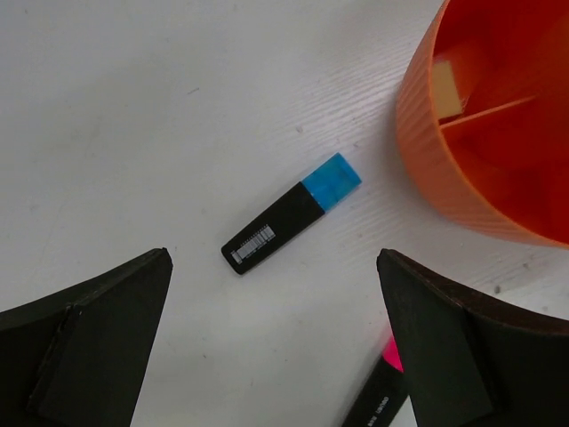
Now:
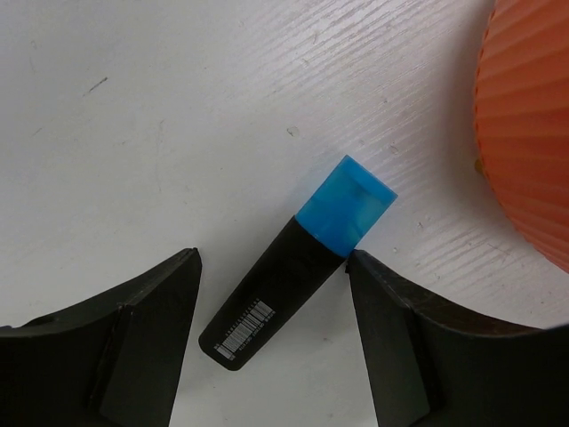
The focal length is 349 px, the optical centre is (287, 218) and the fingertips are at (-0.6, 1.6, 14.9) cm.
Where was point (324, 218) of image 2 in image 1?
[318, 185]
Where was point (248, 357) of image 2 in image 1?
[251, 267]
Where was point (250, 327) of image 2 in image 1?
[257, 243]
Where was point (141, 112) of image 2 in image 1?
[214, 108]
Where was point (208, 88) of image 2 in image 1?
[255, 100]
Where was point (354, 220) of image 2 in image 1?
[335, 190]
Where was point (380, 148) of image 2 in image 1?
[348, 145]
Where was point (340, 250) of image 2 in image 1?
[324, 205]
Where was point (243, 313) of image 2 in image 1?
[255, 232]
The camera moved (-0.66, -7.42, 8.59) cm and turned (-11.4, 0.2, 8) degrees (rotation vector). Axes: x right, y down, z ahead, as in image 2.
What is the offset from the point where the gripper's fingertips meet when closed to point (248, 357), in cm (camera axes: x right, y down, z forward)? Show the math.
In image 1: (251, 267)
Lens distortion: small
Without the rotation = (251, 267) rotated by (11.4, -0.2, -8) degrees = (252, 202)
Parallax in y = 202 - 357 = -155 px
Pixels from centre = 202 - 218 = -16 px
Depth = (focal length * move down - pixels from centre * move ahead) / parallax = (349 * (-7.42) - (-16) * 8.59) / (-155) = (-2589.58 - (-137.44)) / (-155) = -2452.14 / (-155) = 15.8 cm
Right of the camera = (x - centre x) * depth / focal length = (248 - 287) * 15.8 / 349 = -1.8 cm
Down from the camera = (y - centre y) * depth / focal length = (357 - 218) * 15.8 / 349 = 6.3 cm
From the fingertips = (right, down, depth) - fingertips = (-1.8, 6.3, 15.8) - (-0.6, 1.6, 14.9) = (-1.2, 4.7, 0.9) cm
If I closed now, would that point be between the fingertips? no
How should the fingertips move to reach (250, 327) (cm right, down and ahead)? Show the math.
In image 1: (257, 243)
Lens distortion: small
Without the rotation = (257, 243) rotated by (11.4, -0.2, -8) degrees = (255, 178)
Parallax in y = 178 - 327 = -149 px
Pixels from centre = 178 - 218 = -40 px
Depth = (focal length * move down - pixels from centre * move ahead) / parallax = (349 * (-7.42) - (-40) * 8.59) / (-149) = (-2589.58 - (-343.6)) / (-149) = -2245.98 / (-149) = 15.1 cm
Right of the camera = (x - centre x) * depth / focal length = (250 - 287) * 15.1 / 349 = -1.6 cm
Down from the camera = (y - centre y) * depth / focal length = (327 - 218) * 15.1 / 349 = 4.7 cm
From the fingertips = (right, down, depth) - fingertips = (-1.6, 4.7, 15.1) - (-0.6, 1.6, 14.9) = (-1.0, 3.1, 0.2) cm
If I closed now, would that point be between the fingertips? no
